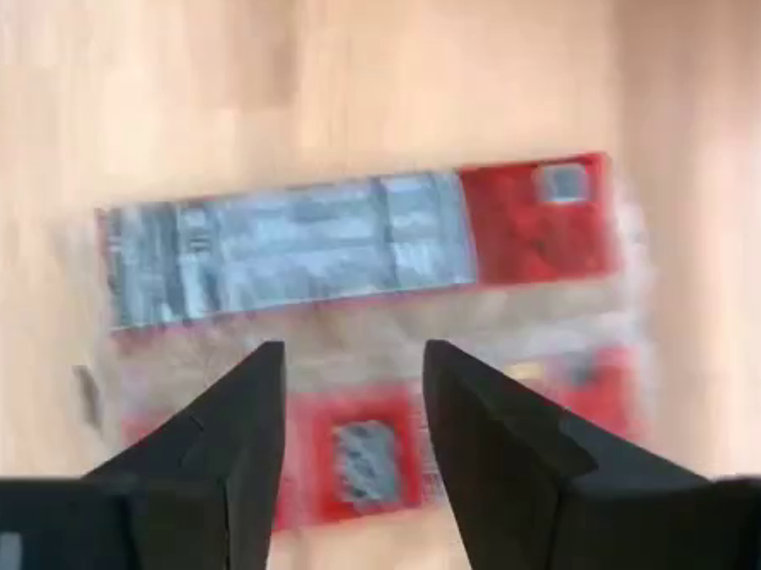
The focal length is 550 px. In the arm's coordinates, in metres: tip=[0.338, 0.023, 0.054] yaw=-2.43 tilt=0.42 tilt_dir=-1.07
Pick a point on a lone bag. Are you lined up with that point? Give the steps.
Lone bag: pixel (355, 280)
Going straight down, the gripper lands at: (317, 332)
Gap right in the picture ≈ 0.013 m
Gap up in the picture ≈ 0.018 m
Picture right, in the arm's axes = (cos(yaw), sin(yaw)) = (cos(-2.43), sin(-2.43)) = (-0.757, -0.653)
Picture up, in the arm's axes = (-sin(yaw), cos(yaw)) = (0.653, -0.757)
Move = gap right × picture right + gap up × picture up = 0.013 × (-0.757, -0.653) + 0.018 × (0.653, -0.757) = (0.002, -0.022) m
Target = tip + move = (0.338, 0.023) + (0.002, -0.022) = (0.340, 0.001) m
Length of the move = √(0.002² + (-0.022)²) = 0.022 m
Lined up (within 0.02 m)? 0.022 ≥ 0.02, so no
